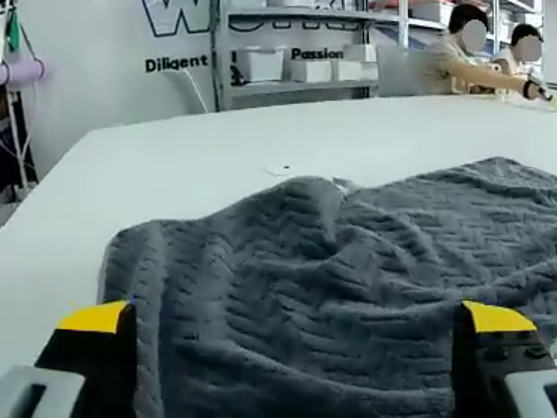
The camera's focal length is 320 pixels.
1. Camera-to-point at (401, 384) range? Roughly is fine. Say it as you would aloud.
seventeen centimetres
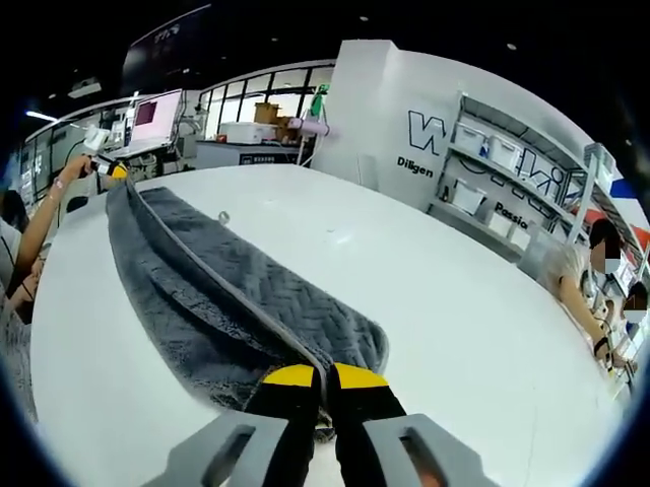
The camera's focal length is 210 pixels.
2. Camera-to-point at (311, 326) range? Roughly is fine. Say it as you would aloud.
twenty-two centimetres
